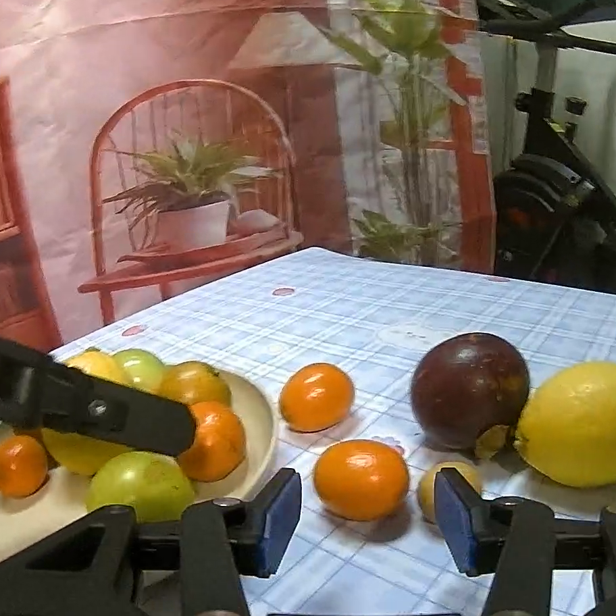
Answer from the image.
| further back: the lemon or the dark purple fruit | dark purple fruit |
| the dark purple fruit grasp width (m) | 0.058 |
